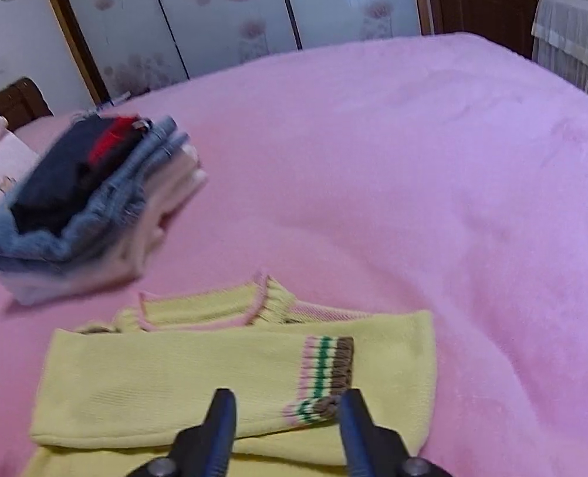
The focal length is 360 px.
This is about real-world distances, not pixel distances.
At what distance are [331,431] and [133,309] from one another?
8.74 inches

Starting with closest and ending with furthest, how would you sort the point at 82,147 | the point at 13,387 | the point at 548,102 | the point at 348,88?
the point at 13,387 < the point at 82,147 < the point at 548,102 < the point at 348,88

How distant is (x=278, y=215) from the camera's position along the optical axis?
40.1cm

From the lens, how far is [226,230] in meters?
0.404

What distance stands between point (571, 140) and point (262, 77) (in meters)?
0.877

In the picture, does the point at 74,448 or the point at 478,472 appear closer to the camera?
the point at 478,472

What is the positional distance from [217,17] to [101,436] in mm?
2146

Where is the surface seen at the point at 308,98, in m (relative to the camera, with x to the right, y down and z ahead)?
(0.031, -0.306, 0.734)

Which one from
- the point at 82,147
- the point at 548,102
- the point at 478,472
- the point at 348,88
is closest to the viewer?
the point at 478,472

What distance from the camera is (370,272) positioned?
0.301 metres

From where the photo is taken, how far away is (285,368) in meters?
0.233

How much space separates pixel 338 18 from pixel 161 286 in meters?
1.930

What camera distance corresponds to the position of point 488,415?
17.8 cm

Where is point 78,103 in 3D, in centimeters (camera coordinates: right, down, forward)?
(-137.3, -95.5, 192.7)

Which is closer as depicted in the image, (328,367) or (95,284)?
(328,367)

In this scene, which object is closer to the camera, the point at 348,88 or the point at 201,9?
the point at 348,88

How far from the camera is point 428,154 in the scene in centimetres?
43.6

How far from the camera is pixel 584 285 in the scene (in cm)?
22.7

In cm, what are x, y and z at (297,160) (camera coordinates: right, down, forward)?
(0.5, -11.0, 49.7)

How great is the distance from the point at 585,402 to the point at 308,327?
0.212 m

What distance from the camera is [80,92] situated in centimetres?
194.3

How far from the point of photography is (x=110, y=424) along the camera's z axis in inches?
8.74

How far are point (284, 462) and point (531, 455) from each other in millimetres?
154
